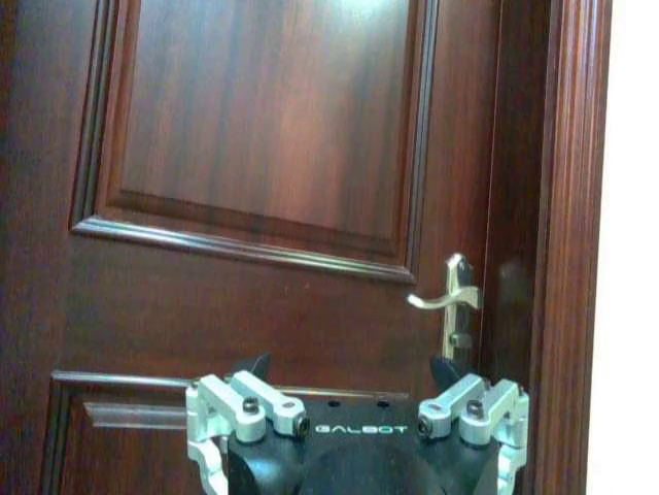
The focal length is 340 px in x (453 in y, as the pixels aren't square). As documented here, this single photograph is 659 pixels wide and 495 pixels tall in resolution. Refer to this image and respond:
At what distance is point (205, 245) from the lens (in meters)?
0.424

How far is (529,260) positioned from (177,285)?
0.458m

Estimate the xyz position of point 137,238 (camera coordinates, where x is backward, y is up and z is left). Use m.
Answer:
(-0.404, 0.012, 0.239)

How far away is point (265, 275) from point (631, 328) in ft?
1.680

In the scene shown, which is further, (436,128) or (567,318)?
(436,128)

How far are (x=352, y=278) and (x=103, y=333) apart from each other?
312 millimetres

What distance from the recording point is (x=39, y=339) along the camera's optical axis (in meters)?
0.378

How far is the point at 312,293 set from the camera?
0.454 meters

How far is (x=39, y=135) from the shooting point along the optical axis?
1.262 feet

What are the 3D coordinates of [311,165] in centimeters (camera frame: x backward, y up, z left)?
(-46.2, 8.9, 3.1)

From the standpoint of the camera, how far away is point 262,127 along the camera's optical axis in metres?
0.448

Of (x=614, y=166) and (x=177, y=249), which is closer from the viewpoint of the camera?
(x=177, y=249)

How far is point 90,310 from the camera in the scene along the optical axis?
391 millimetres

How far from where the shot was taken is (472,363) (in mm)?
503

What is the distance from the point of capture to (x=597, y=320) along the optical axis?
45.0cm

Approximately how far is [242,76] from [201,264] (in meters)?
0.194

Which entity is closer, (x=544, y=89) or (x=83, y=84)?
(x=83, y=84)

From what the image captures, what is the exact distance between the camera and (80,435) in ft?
1.267

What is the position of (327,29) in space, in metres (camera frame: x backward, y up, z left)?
(-0.474, 0.237, 0.009)

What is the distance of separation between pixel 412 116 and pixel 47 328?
0.512 meters

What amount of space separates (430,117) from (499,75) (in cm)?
12.7
